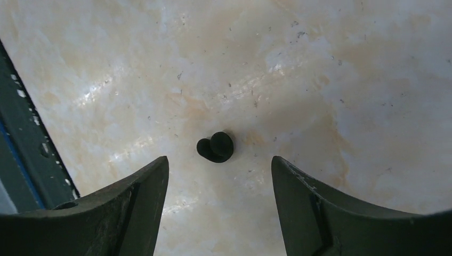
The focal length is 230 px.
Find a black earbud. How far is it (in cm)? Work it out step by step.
Pixel: (215, 149)
Edges: (201, 155), (232, 141)
Size in pixels = √((232 − 201)² + (155 − 141)²) = 34 px
Physical size ≈ 2.5 cm
Depth = focal length × physical size / size in pixels = 230 × 2.5 / 34 = 16.9 cm
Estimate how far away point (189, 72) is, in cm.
16.9
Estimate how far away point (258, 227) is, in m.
0.18
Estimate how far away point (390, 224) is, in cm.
4.5
